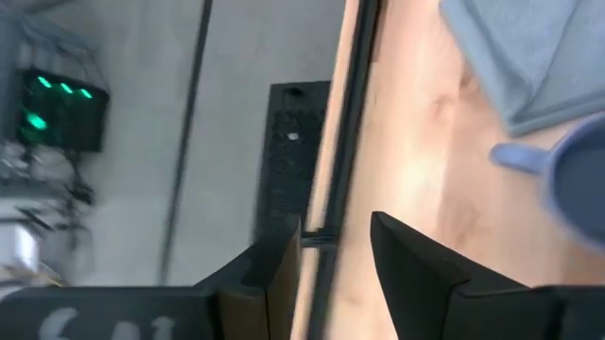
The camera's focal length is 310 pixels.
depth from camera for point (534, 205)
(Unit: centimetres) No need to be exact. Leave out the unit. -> 26
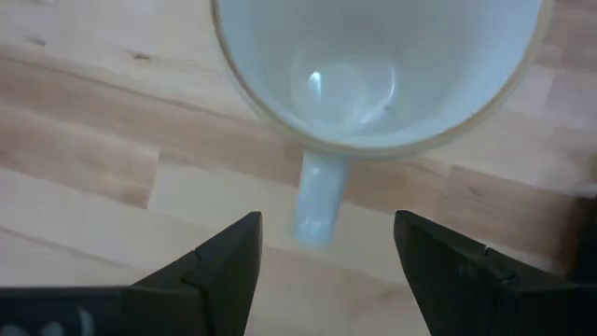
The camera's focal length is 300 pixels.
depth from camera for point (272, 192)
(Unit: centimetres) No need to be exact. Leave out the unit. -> 21
